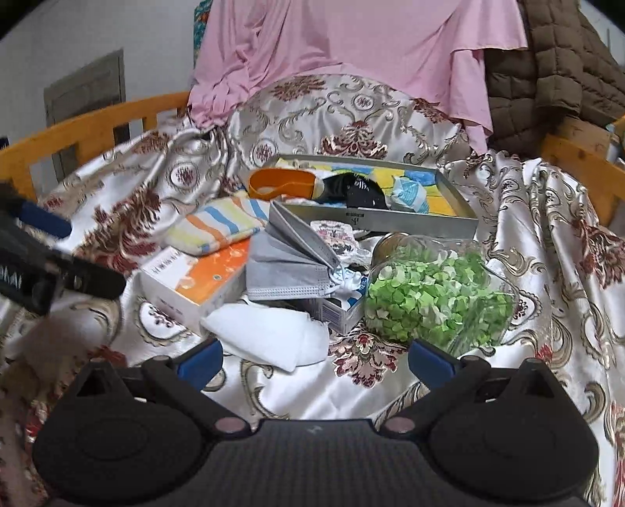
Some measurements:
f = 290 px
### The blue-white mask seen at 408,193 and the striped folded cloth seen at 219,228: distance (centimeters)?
26.8 cm.

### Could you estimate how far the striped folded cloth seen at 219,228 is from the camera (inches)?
10.9 in.

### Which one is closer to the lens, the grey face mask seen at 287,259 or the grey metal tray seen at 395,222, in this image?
The grey face mask.

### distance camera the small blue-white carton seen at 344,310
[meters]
0.255 m.

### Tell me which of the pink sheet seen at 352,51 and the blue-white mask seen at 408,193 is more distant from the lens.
The pink sheet.

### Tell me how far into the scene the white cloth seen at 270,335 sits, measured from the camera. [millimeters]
235 mm.

